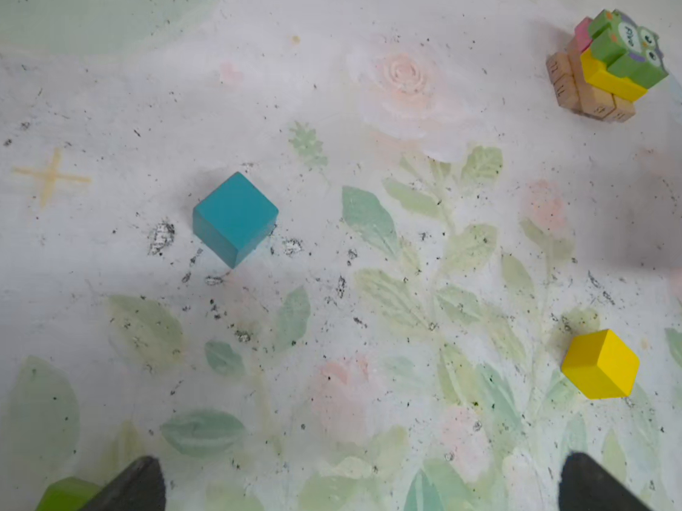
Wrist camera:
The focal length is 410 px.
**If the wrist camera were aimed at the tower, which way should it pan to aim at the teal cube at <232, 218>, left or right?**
Left

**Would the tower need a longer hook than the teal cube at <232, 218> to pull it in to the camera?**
Yes

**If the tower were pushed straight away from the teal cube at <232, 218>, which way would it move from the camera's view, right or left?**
Right

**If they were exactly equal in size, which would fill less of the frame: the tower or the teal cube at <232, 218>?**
The tower

